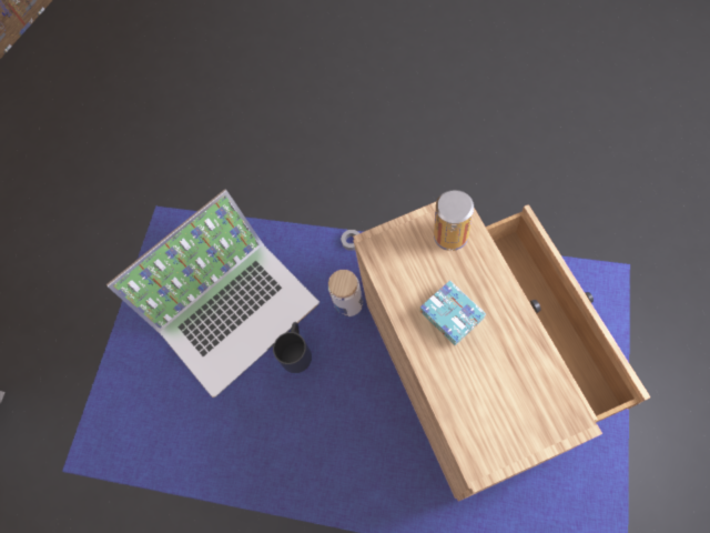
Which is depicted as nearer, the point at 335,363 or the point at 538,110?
the point at 335,363

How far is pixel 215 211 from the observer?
144.1 cm

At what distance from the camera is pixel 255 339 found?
148.9 cm

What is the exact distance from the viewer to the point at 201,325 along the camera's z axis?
4.973 feet

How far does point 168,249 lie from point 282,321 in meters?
0.329

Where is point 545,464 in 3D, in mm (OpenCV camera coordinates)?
(423, 441, 1320)

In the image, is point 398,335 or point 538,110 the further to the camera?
point 538,110

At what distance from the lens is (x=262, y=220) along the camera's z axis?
1.638m

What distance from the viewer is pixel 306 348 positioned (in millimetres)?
1399

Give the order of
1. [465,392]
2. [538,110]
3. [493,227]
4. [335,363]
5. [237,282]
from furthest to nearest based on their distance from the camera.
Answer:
[538,110] > [237,282] > [335,363] > [493,227] > [465,392]

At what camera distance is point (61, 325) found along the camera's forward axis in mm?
2553

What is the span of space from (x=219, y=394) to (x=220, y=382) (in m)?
0.030

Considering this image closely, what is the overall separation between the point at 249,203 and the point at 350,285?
144.9cm

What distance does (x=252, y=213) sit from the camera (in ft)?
8.818

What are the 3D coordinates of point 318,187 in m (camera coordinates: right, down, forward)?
(-0.165, -0.362, 2.711)

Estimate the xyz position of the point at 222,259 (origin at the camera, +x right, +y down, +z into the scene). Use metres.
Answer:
(-0.342, -0.019, 1.530)

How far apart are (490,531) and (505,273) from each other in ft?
1.912

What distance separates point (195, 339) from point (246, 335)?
0.431 feet

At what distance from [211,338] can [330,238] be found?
0.404 meters

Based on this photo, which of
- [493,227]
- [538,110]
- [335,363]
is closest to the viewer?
[493,227]

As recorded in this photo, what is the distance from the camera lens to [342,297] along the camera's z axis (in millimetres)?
1377

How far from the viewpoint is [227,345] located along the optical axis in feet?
4.884
